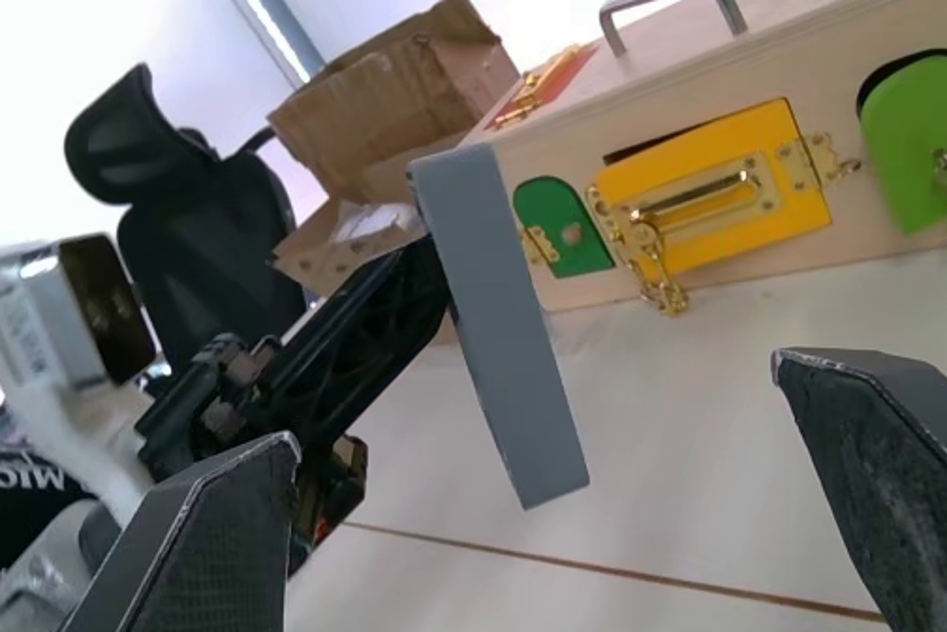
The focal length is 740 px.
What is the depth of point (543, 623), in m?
0.298
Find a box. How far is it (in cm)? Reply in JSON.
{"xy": [414, 89], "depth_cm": 57.1}
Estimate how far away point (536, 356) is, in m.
0.167
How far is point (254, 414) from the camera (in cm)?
19.1
